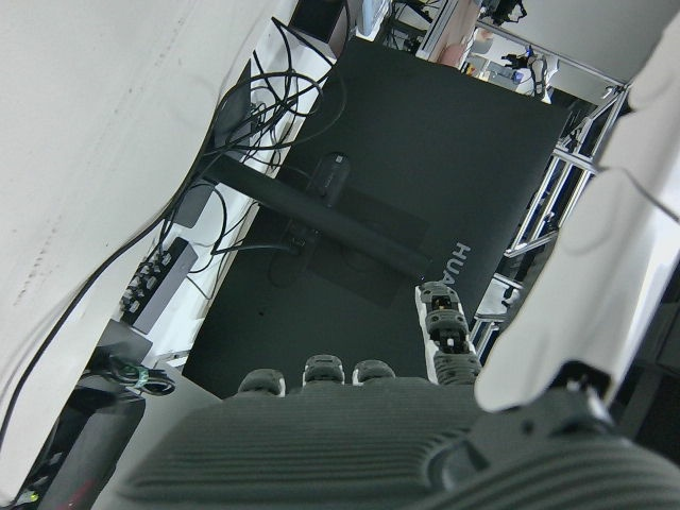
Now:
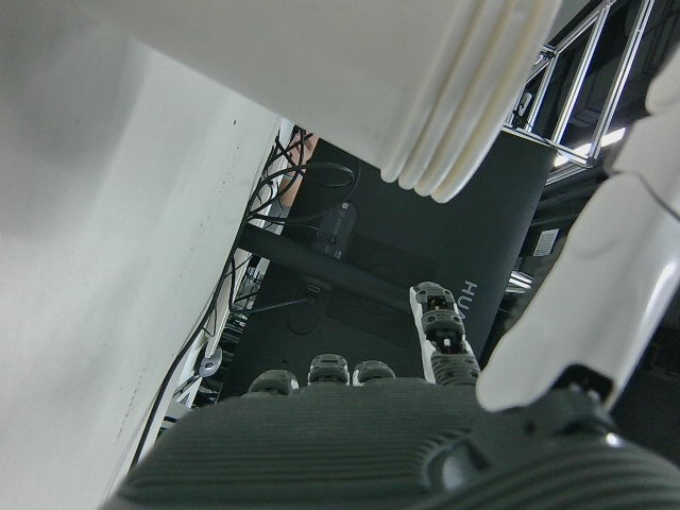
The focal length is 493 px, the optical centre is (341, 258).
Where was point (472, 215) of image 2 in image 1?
[472, 175]
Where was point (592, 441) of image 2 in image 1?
on the gripper
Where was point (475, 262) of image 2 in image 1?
[470, 224]
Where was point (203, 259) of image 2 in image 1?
[143, 144]
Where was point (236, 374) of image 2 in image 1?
[213, 323]
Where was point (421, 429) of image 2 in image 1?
on the gripper
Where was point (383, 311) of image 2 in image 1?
[367, 269]
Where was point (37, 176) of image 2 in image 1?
out of view
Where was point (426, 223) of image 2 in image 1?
[422, 181]
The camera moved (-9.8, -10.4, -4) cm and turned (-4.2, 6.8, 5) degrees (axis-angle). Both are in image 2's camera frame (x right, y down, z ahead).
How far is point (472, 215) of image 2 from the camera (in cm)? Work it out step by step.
In image 1: (472, 175)
Lens distortion: small
Corrected for the turn = (472, 175) rotated by (4.2, -6.8, -5) degrees = (403, 131)
Parallax in y = 131 - 215 = -84 px
Pixels from centre = 131 - 258 = -127 px
Depth = (focal length * move down - pixels from centre * move ahead) / parallax = (493 * (-10.4) - (-127) * (-4)) / (-84) = (-5127.2 - 508) / (-84) = -5635.2 / (-84) = 67.1 cm
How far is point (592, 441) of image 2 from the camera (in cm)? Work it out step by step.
In image 1: it moves with the camera, so can't triangulate
Depth by eye ≈ 7.8 cm
